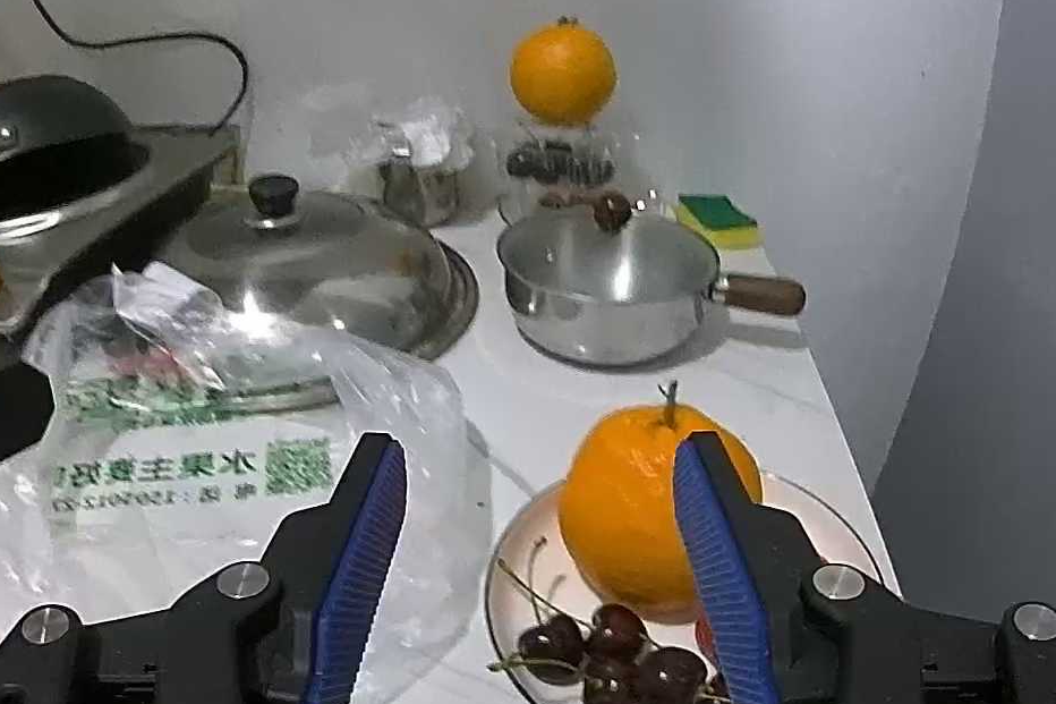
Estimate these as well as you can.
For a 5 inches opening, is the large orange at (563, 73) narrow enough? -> yes
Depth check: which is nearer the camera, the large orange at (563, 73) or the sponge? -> the large orange
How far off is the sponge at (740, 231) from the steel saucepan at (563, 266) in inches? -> 9.5 inches
